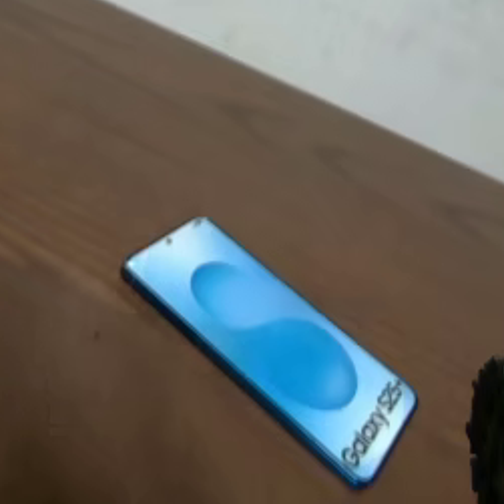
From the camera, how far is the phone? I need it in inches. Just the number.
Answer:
12.5
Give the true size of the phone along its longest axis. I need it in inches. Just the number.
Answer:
6.1
